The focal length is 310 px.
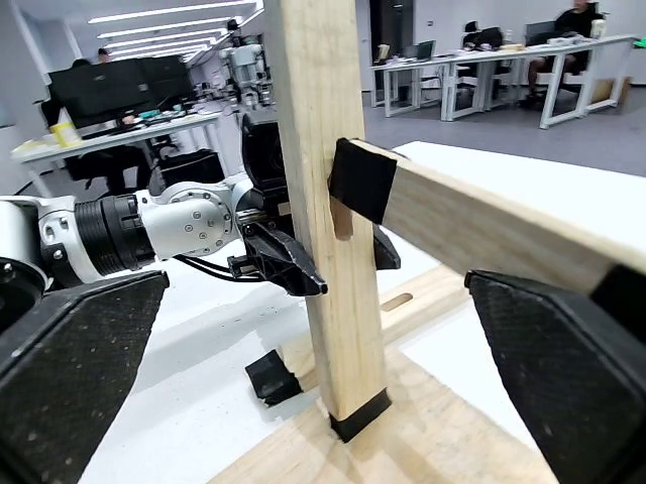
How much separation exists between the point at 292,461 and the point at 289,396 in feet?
0.167

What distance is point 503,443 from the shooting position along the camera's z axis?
0.155 meters

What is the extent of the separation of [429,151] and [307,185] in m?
0.596

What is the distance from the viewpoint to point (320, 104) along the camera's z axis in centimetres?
13.6

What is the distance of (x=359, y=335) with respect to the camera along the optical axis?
170 millimetres

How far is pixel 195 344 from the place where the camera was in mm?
290

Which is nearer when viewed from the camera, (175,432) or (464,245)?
(464,245)

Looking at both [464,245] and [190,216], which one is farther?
[190,216]

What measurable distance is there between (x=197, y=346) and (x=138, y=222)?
0.125 meters

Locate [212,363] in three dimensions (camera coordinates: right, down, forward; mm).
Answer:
(-92, 88, 267)

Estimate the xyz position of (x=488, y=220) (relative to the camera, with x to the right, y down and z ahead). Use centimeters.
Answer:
(5.2, -1.3, 9.5)

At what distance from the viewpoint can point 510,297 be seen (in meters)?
0.071

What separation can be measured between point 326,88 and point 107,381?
134mm

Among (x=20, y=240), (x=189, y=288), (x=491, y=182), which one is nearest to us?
(x=20, y=240)

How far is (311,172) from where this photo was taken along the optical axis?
14.1cm

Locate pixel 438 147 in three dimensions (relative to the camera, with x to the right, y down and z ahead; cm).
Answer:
(26.0, -24.8, 66.7)

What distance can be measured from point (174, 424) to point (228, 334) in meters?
0.087

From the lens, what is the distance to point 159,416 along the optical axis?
23.2 cm

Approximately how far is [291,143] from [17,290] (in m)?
0.190

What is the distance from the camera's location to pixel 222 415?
223mm

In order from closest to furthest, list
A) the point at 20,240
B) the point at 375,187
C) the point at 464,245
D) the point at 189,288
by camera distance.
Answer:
1. the point at 464,245
2. the point at 375,187
3. the point at 20,240
4. the point at 189,288

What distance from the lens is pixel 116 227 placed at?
22.5 centimetres

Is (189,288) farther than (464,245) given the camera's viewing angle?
Yes
